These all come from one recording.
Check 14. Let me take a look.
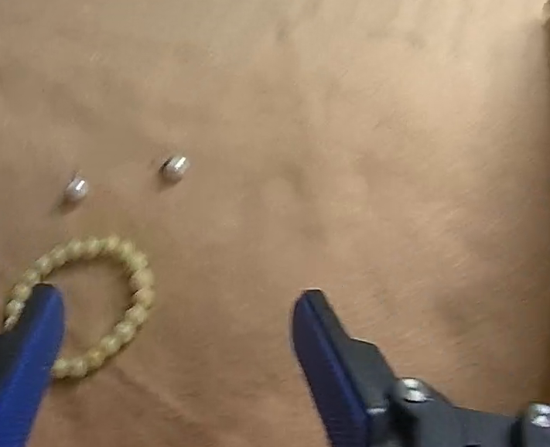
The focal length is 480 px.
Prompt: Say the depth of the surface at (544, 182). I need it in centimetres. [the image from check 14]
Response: Somewhere near 19.8 cm.

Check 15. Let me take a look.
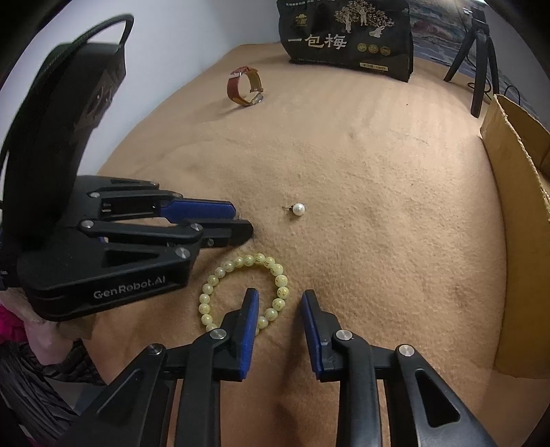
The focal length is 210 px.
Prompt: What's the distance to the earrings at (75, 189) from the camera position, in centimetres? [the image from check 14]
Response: Its depth is about 19.2 cm.

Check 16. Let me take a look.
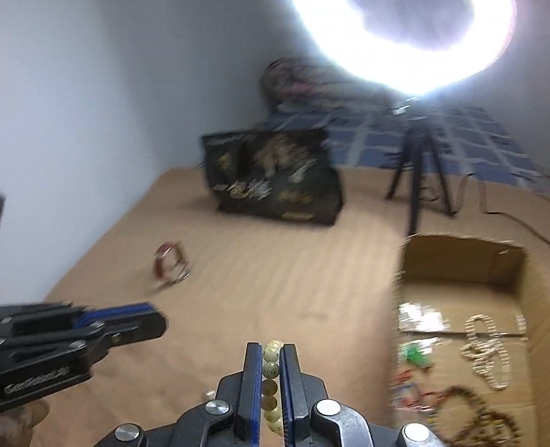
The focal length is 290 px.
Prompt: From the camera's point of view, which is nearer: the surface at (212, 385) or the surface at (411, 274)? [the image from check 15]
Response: That would be the surface at (212, 385).

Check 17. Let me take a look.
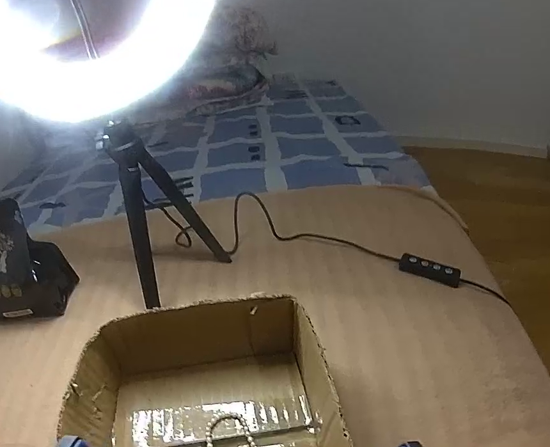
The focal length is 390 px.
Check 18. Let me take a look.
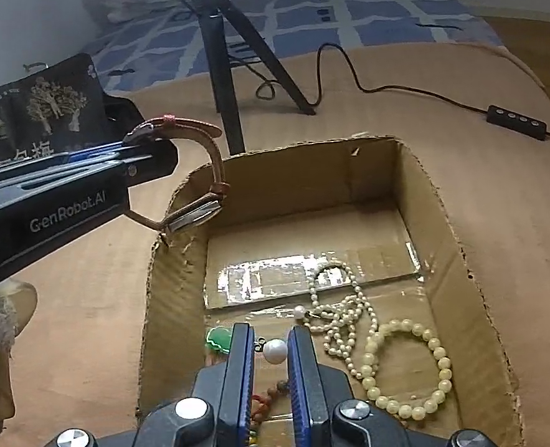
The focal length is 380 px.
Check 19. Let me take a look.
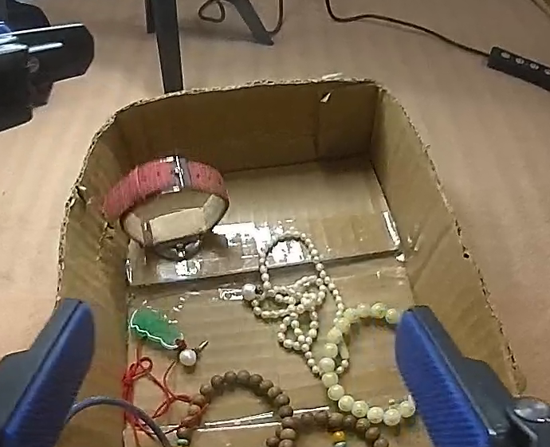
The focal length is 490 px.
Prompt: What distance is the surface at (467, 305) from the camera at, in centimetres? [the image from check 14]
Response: Roughly 17.5 cm from the viewpoint.

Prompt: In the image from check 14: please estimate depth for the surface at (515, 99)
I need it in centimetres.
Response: Roughly 22.0 cm.

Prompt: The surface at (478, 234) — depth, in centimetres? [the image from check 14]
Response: Roughly 18.8 cm from the viewpoint.

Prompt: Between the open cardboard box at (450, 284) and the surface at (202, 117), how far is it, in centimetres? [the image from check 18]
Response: Approximately 36.3 cm.

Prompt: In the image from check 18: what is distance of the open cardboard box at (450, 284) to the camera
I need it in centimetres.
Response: Its depth is about 20.7 cm.

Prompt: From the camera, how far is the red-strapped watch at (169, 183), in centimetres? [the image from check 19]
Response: It's about 23.4 cm away.

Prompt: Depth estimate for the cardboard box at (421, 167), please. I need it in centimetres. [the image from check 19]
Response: About 24.0 cm.

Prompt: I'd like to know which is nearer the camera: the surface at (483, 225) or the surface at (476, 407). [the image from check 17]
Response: The closer one is the surface at (476, 407).

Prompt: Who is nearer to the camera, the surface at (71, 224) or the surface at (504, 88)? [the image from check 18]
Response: The surface at (71, 224).

